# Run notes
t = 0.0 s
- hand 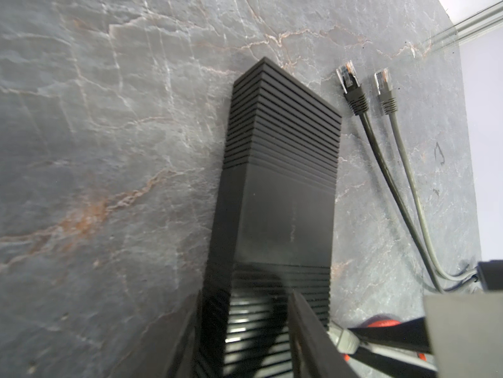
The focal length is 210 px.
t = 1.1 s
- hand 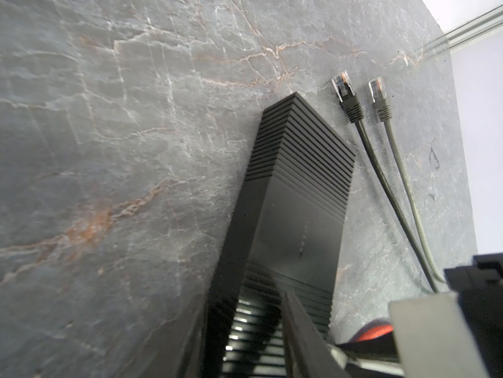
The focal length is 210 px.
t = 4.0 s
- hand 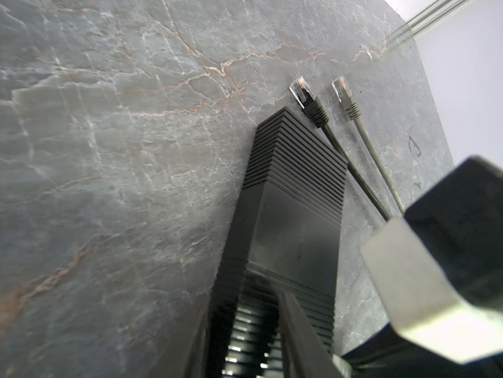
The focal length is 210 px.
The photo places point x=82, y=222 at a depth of 3 in.
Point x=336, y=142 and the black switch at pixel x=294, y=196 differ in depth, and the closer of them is the black switch at pixel x=294, y=196.
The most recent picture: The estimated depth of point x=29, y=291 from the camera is 3 in.
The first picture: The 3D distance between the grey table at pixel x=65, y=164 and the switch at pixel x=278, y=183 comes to 3 in.
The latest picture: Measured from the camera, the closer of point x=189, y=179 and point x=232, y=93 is point x=189, y=179.
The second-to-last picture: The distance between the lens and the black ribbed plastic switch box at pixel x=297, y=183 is 5 in.
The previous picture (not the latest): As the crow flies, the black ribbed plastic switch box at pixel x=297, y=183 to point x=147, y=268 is 3 in.
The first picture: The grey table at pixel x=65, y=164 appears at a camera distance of 3 in.
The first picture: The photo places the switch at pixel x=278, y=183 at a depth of 4 in.
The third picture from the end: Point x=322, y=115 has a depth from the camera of 5 in.
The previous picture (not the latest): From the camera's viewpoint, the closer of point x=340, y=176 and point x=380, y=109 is point x=340, y=176.
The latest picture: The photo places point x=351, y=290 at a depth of 7 in.
